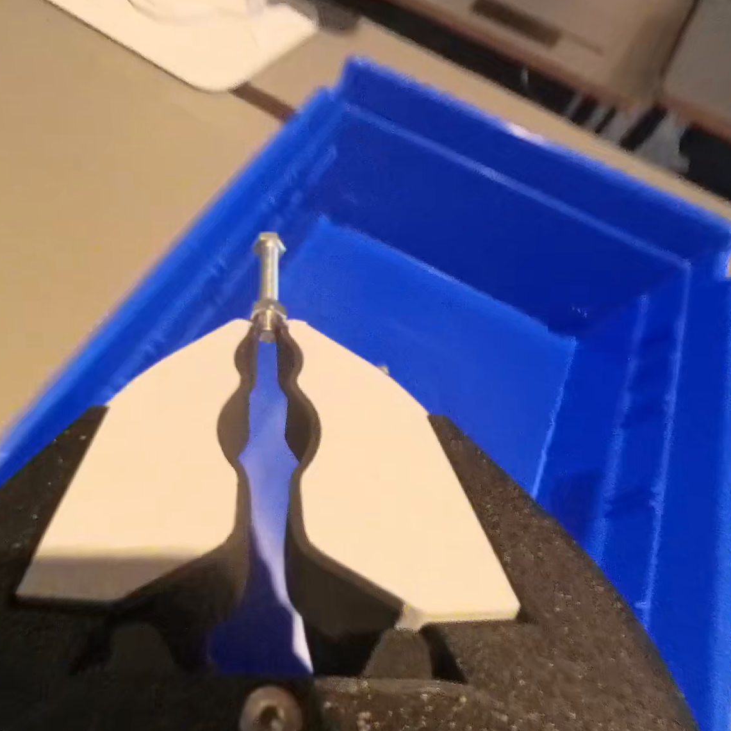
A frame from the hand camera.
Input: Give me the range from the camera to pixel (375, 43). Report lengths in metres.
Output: About 0.471 metres from the camera.
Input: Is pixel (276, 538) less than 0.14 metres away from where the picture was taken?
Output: no
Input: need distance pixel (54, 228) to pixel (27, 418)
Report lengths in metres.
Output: Around 0.201 metres, point to point.
